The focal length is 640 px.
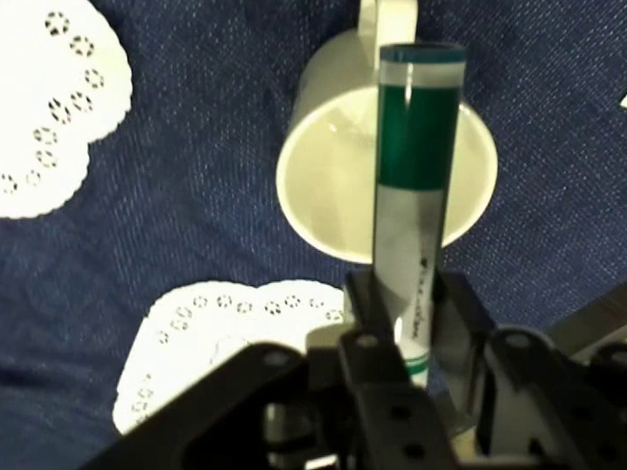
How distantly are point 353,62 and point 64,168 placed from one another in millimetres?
193

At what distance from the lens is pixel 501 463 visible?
9.7 centimetres

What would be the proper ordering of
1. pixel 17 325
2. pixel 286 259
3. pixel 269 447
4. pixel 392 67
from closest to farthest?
1. pixel 269 447
2. pixel 392 67
3. pixel 286 259
4. pixel 17 325

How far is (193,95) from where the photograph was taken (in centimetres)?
34.9

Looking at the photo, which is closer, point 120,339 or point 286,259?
point 286,259

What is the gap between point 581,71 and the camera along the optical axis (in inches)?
13.56

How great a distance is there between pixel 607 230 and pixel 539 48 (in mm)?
148

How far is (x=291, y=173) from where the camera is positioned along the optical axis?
28.6 cm

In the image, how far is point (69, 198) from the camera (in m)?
0.392

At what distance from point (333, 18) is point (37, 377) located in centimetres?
37.6

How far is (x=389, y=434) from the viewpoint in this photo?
0.093 metres

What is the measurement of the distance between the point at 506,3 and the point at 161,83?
181mm

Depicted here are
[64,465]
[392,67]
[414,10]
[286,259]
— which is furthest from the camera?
[64,465]

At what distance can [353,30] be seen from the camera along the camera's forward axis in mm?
322

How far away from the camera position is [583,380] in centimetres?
12.0

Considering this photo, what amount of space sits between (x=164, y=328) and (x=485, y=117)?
0.274 metres

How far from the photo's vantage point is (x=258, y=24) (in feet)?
1.062

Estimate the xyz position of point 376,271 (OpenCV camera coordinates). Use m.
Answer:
(0.016, 0.009, 0.164)

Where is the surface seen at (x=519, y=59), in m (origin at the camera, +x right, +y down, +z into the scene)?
(0.107, -0.091, 0.339)

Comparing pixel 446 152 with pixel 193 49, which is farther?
pixel 193 49

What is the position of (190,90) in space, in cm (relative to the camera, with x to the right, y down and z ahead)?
(-6.7, -7.9, 34.6)

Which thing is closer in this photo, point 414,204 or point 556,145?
point 414,204

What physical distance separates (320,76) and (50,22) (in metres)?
0.140
